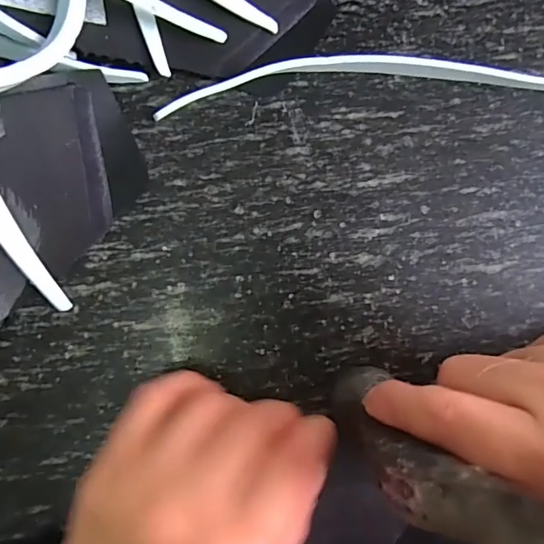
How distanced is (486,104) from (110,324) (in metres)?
0.216

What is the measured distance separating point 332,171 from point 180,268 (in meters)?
0.087

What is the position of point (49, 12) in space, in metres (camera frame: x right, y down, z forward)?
(-0.094, -0.109, 0.195)

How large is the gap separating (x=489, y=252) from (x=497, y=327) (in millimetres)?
37

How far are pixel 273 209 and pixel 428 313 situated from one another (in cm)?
9.0

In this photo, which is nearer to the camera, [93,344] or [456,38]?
[93,344]

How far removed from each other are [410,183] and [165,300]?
0.132 metres

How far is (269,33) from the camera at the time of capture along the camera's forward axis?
229 mm

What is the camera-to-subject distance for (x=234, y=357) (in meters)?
0.223

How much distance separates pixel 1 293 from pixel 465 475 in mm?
195

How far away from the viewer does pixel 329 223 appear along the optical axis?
23.0cm

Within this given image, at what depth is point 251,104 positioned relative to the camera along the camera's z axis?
0.231m

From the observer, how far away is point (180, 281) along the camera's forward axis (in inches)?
8.79

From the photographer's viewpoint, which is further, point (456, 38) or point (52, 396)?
point (456, 38)

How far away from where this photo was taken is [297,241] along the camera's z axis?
22.8 cm

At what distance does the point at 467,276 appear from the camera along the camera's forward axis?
23.3 cm

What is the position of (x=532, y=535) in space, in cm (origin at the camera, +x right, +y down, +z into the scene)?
(6.3, 6.4, 11.8)

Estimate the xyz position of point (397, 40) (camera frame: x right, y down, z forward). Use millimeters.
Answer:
(64, -119, 238)

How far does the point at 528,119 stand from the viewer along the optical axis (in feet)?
0.793

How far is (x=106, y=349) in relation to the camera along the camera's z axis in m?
0.220
